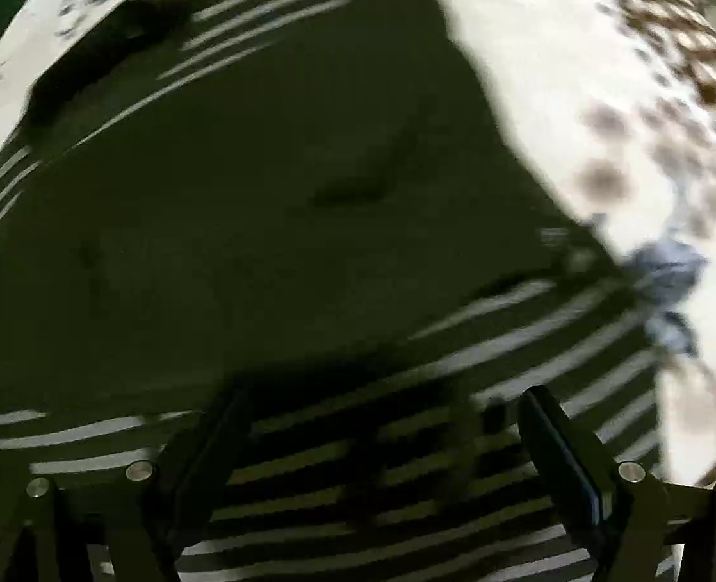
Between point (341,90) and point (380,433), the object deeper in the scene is point (341,90).
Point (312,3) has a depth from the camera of 0.134 meters.
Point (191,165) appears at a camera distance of 0.123 meters.
